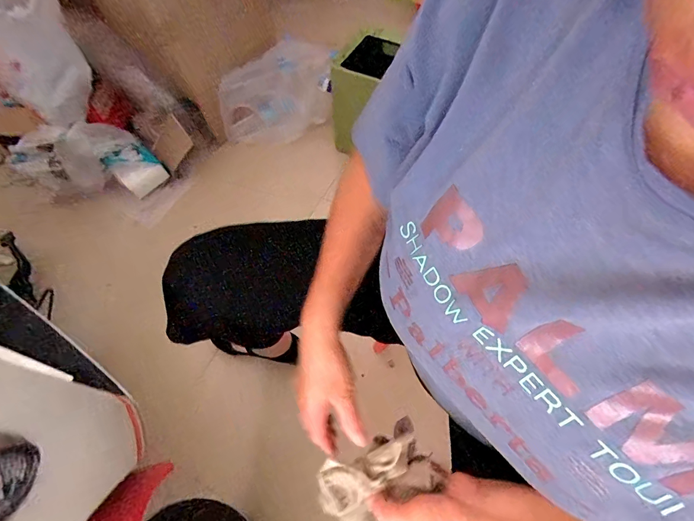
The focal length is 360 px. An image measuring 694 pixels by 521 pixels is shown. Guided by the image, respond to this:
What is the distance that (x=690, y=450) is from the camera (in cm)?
17.3

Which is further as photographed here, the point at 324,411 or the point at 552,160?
the point at 324,411

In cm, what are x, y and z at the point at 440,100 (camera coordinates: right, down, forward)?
(6.0, -10.1, 23.1)

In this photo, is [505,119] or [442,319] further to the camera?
[442,319]

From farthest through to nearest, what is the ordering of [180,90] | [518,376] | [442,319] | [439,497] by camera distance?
[180,90] > [439,497] > [442,319] > [518,376]

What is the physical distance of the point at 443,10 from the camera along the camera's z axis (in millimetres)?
219

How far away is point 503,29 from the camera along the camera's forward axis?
0.633 ft

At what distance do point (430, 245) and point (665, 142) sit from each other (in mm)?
131

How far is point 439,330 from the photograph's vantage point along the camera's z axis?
0.837 ft

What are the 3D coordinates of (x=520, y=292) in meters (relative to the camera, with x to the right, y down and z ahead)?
(0.098, 0.018, 0.206)

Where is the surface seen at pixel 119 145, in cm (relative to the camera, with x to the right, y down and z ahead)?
(-70.8, -35.6, 113.0)

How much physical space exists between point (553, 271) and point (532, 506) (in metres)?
0.263

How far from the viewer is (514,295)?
0.208m

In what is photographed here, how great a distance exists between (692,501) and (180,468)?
2.930 ft

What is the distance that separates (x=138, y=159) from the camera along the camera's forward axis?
1.175 meters

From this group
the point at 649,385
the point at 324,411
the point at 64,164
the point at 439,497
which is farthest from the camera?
the point at 64,164

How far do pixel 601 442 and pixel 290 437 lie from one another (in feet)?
2.681

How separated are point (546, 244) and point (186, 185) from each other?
3.864ft

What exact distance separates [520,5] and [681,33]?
0.237 ft

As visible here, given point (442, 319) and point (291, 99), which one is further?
point (291, 99)

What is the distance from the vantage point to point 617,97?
0.165 meters

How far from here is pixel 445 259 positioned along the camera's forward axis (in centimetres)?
24.5

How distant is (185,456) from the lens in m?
0.814
